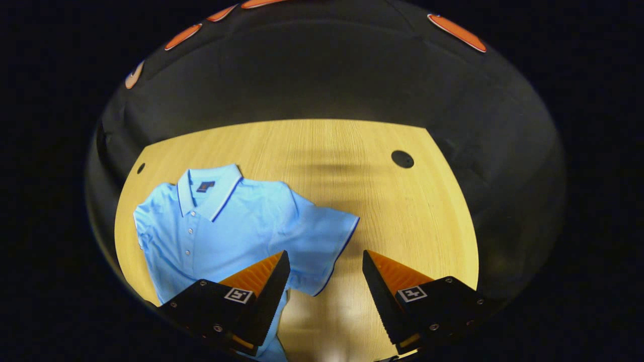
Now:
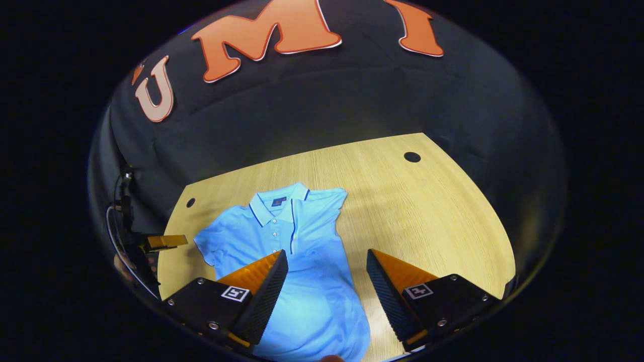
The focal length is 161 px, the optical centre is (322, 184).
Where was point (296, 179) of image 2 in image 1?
[236, 157]
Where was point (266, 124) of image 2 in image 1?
[219, 82]
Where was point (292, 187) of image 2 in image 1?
[223, 170]
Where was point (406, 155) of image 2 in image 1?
[395, 153]
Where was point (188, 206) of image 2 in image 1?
[138, 172]
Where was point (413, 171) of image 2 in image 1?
[395, 175]
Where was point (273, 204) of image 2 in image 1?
[199, 189]
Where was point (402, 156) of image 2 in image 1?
[388, 154]
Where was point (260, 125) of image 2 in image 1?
[212, 84]
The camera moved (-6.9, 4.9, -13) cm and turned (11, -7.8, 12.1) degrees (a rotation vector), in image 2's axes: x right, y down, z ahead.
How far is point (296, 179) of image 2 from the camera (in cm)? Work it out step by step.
Match in image 1: (236, 157)
Lens distortion: too large to triangulate
Estimated depth ~ 46.0 cm
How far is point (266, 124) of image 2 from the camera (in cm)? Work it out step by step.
Match in image 1: (219, 82)
Lens distortion: too large to triangulate
Estimated depth ~ 42.8 cm
